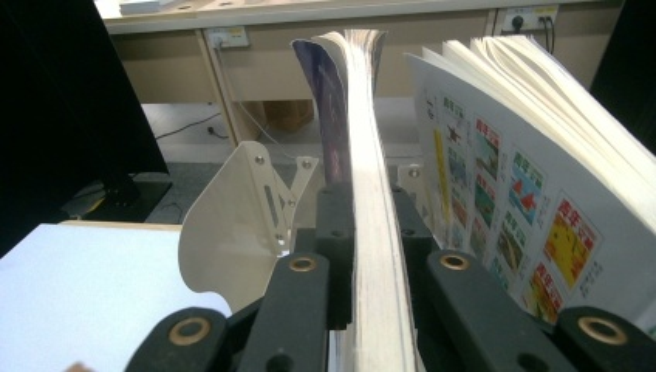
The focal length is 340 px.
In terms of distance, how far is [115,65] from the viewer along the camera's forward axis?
1206mm

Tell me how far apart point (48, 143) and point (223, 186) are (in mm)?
1468

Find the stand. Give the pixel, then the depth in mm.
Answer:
(240, 217), 330 mm

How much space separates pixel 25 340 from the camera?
1.227 feet

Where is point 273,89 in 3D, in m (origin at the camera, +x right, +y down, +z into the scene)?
(-0.254, -0.460, 1.571)

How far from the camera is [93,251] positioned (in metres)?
0.473

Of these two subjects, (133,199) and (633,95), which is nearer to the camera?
(633,95)

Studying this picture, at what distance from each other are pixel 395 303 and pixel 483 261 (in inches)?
6.80

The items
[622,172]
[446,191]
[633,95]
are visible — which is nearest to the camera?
[622,172]

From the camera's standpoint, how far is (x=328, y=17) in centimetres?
131.0

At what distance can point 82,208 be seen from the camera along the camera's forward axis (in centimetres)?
151.0

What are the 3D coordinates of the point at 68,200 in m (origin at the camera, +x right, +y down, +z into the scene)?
(-1.150, 0.058, 1.482)

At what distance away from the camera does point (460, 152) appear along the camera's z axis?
0.685 feet

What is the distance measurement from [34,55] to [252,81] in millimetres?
776

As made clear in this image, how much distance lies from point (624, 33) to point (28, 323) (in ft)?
4.894

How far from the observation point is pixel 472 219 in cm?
22.1

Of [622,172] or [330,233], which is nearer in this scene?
[330,233]

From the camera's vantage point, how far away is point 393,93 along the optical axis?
149.7 centimetres
